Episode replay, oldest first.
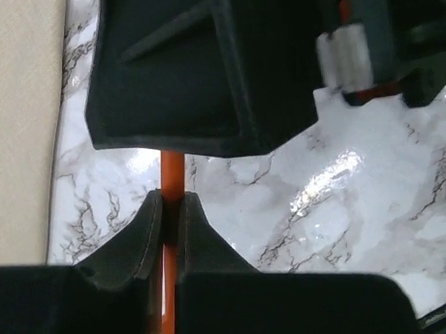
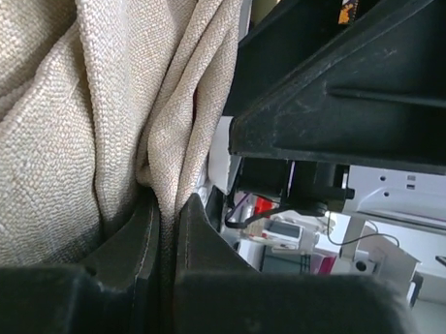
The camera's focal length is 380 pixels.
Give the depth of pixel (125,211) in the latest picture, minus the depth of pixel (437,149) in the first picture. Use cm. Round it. -12
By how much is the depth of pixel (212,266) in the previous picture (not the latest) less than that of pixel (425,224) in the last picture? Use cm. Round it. 37
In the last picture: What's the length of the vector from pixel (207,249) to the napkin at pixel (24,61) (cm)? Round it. 6
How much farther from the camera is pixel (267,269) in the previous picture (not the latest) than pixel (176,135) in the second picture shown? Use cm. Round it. 17
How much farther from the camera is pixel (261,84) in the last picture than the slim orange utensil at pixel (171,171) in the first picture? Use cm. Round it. 5
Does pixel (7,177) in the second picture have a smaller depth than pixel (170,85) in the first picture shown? yes
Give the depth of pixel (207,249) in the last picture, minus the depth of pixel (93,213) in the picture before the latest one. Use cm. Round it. -22
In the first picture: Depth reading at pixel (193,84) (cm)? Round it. 9
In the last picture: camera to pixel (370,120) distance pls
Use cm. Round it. 13
